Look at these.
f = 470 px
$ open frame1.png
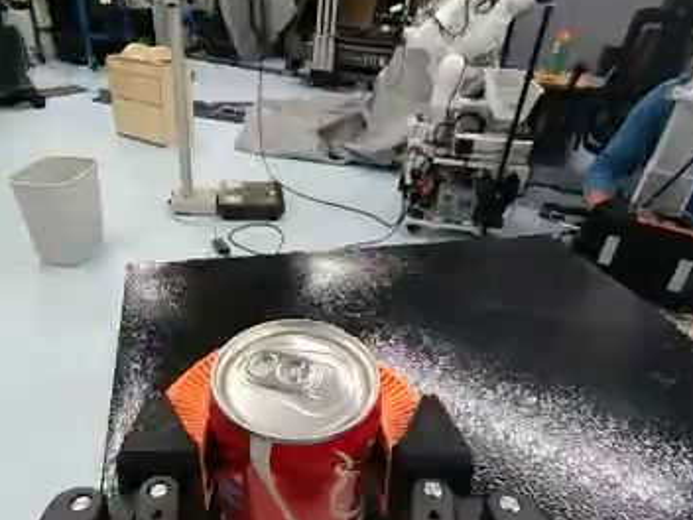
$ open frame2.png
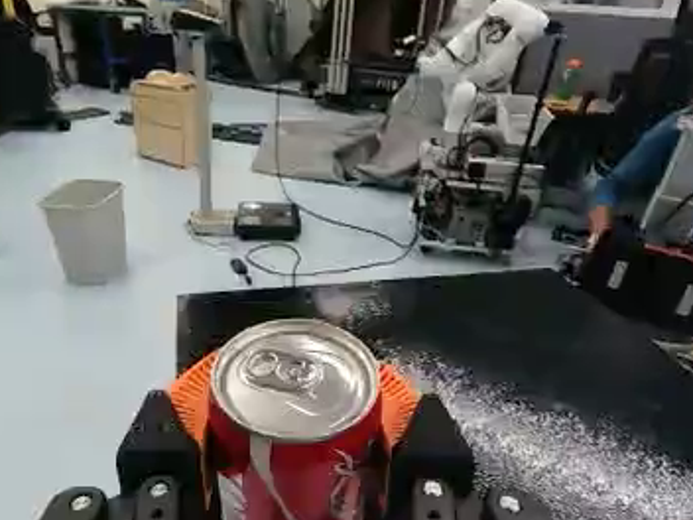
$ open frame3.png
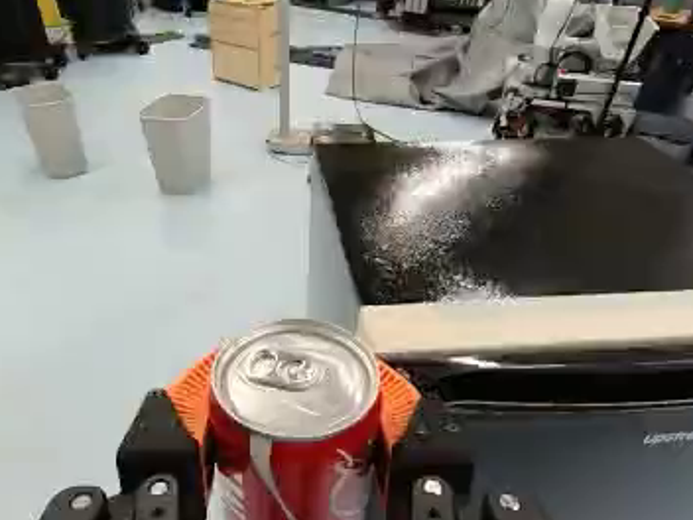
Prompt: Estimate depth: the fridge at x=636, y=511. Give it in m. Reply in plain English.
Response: Seen from the camera, the fridge at x=636, y=511 lies at a depth of 0.42 meters.

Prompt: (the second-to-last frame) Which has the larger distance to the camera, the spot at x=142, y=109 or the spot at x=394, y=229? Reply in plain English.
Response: Comparing the spot at x=142, y=109 with the spot at x=394, y=229, the object at greater depth is the spot at x=142, y=109.

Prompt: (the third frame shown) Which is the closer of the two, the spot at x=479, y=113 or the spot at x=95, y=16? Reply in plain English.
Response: Between the spot at x=479, y=113 and the spot at x=95, y=16, the one more in the foreground is the spot at x=479, y=113.

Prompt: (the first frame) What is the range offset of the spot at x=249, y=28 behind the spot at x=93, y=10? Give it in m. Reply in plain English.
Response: Measured from the camera, the spot at x=249, y=28 sits behind the spot at x=93, y=10 by 1.64 meters.

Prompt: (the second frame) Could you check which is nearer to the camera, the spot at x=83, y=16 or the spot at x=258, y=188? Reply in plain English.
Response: In the depth comparison of the spot at x=83, y=16 and the spot at x=258, y=188, the closer one is the spot at x=258, y=188.

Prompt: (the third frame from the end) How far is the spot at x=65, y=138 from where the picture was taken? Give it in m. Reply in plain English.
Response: The spot at x=65, y=138 lies at roughly 3.39 meters from the camera.

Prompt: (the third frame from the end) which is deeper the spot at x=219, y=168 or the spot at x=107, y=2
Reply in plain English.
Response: Measured from the camera, the farther of the spot at x=219, y=168 and the spot at x=107, y=2 is the spot at x=107, y=2.

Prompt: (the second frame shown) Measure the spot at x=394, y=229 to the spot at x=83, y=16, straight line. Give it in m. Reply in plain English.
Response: A straight line from the spot at x=394, y=229 to the spot at x=83, y=16 would be 5.66 meters long.

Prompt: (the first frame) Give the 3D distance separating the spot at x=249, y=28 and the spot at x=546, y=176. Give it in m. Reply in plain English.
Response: A straight line from the spot at x=249, y=28 to the spot at x=546, y=176 would be 5.90 meters long.

